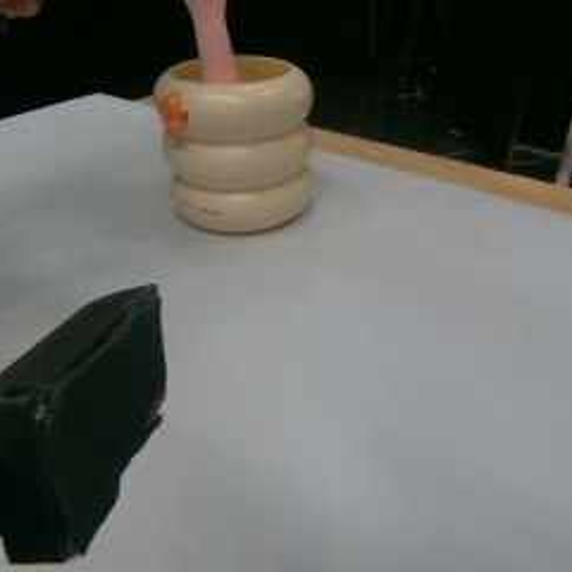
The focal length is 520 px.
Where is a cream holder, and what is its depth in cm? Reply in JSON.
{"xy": [237, 144], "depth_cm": 31.9}
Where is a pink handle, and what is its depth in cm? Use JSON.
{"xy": [210, 56], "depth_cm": 31.5}
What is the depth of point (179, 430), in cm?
22.3
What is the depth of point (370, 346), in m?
0.266
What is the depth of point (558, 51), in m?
1.530
